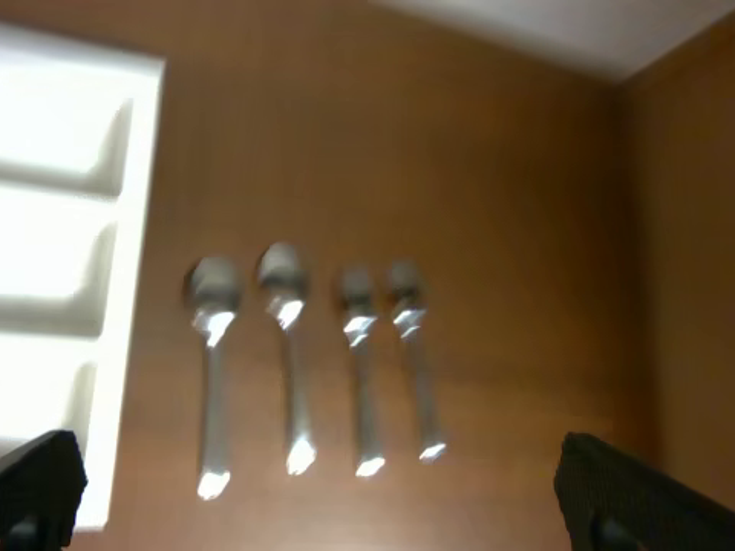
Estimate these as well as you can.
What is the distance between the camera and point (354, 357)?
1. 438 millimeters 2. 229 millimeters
1
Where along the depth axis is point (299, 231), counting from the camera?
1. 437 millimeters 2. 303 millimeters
1
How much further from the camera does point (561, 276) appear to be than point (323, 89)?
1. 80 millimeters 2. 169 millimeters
1
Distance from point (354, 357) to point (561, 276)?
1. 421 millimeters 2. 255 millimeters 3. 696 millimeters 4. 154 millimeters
2
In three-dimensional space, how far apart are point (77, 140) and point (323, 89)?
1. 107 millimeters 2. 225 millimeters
2
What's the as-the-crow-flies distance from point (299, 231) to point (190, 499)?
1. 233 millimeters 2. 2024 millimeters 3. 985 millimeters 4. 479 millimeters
1
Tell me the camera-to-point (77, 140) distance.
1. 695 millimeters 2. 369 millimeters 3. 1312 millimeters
2
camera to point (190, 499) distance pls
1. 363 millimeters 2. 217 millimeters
1
